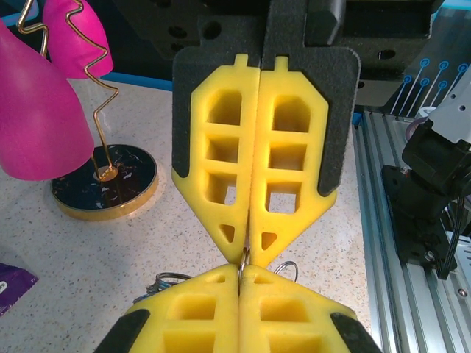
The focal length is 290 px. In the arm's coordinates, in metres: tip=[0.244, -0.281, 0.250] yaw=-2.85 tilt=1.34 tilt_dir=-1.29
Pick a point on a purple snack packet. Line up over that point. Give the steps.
Purple snack packet: pixel (17, 281)
Spot straight below the gripper: (239, 281)
Offset right in the image ~ -0.238 m
Offset up in the image ~ 0.112 m
Image right, in the arm's axes = (cos(yaw), sin(yaw)) = (cos(-2.85), sin(-2.85)) = (-0.958, -0.287)
Image up, in the arm's axes = (-sin(yaw), cos(yaw)) = (0.287, -0.958)
Move = offset right * image right + offset up * image up = -0.238 * (-0.958, -0.287) + 0.112 * (0.287, -0.958) = (0.260, -0.039) m
New position = tip + move = (0.244, -0.281) + (0.260, -0.039) = (0.504, -0.320) m
Distance to move = sqrt(0.260**2 + (-0.039)**2) = 0.263 m
Lined up to begin with (within 0.02 m)? 0.263 >= 0.02, so no
